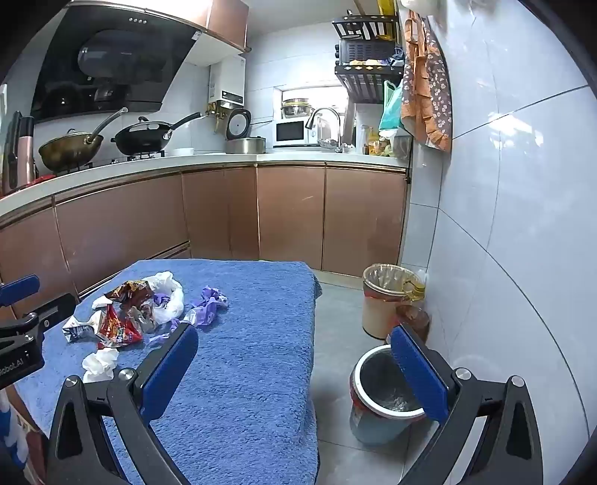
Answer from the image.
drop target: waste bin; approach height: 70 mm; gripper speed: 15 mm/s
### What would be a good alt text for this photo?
Robot grippers reach over a blue cloth-covered table with crumpled wrappers in a tiled kitchen.

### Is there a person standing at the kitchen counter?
No, nobody is there.

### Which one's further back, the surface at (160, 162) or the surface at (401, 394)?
The surface at (160, 162)

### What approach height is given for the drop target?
70 mm

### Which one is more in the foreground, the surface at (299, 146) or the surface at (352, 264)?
The surface at (352, 264)

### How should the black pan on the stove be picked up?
Hold it by its long handle and keep it level, checking first that it isn't hot.

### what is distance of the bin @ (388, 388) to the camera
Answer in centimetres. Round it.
Around 60 centimeters

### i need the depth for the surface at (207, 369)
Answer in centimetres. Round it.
Around 29 centimeters

